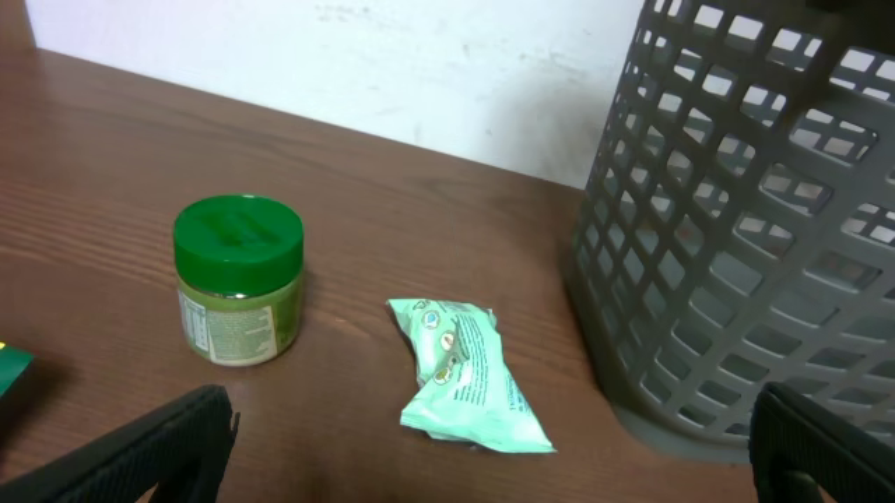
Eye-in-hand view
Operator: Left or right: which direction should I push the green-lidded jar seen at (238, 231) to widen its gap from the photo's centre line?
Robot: left
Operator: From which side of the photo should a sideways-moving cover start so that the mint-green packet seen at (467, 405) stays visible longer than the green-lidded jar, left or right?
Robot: left
